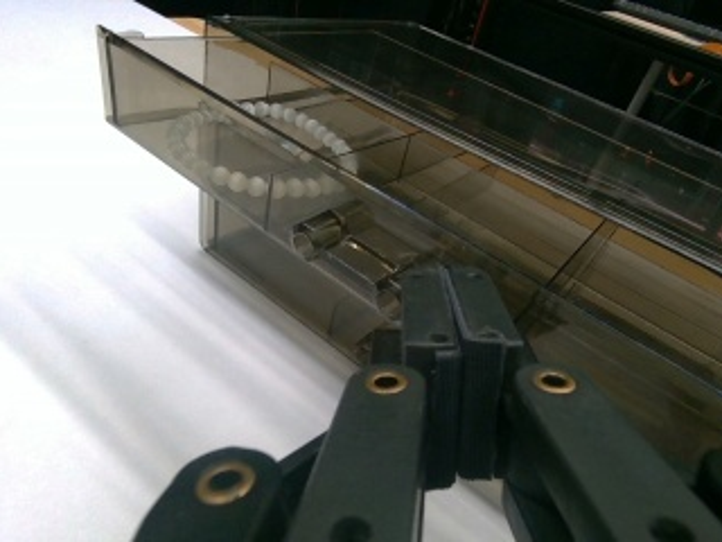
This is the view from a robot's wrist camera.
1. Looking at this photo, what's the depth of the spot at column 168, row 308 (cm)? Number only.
20.9
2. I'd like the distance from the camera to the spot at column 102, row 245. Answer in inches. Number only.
9.1
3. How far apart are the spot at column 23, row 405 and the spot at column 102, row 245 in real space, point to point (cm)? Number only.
8.8
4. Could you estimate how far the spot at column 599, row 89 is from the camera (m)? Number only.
1.525
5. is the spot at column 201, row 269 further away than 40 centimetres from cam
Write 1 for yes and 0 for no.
0
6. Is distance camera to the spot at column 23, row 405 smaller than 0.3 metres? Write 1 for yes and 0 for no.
1
